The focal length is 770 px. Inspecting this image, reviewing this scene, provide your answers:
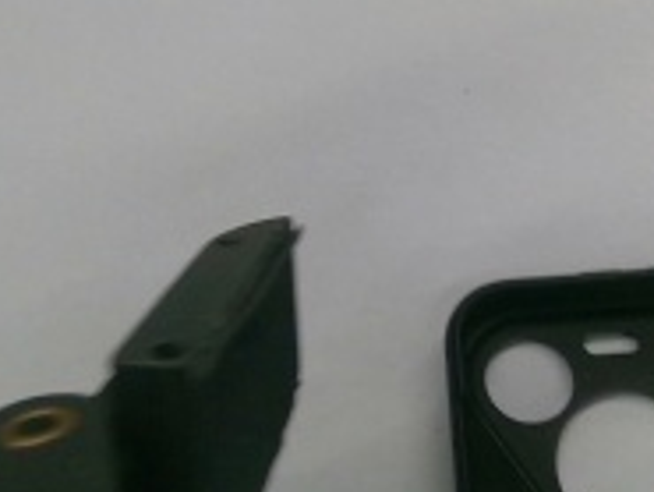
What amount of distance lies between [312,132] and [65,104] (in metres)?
0.07

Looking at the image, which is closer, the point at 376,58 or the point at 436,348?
the point at 436,348

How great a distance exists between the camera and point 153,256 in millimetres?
180

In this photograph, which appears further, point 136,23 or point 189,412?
point 136,23

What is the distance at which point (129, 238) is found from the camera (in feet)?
0.60

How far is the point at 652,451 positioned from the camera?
14.2 centimetres

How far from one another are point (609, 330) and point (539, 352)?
16mm

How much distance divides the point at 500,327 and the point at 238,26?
111mm

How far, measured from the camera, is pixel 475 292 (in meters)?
0.16

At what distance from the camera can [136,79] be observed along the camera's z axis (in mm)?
207

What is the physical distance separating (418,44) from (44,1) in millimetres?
107

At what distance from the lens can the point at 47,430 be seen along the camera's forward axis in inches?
2.81

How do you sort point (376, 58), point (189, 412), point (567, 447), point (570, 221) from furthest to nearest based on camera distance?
1. point (376, 58)
2. point (570, 221)
3. point (567, 447)
4. point (189, 412)

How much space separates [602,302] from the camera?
15.6 cm

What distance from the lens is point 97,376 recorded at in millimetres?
168

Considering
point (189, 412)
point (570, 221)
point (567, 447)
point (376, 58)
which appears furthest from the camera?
point (376, 58)

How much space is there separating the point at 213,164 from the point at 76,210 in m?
0.03

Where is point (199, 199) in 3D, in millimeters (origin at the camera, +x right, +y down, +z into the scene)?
(-29, -11, 186)

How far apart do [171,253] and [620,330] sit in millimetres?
101

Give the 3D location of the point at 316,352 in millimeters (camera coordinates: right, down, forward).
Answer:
(-2, 22, 163)

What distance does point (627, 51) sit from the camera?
0.19 m

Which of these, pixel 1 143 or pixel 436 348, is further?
pixel 1 143

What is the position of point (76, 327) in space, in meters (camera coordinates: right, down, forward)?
(-0.053, 0.017, 0.175)
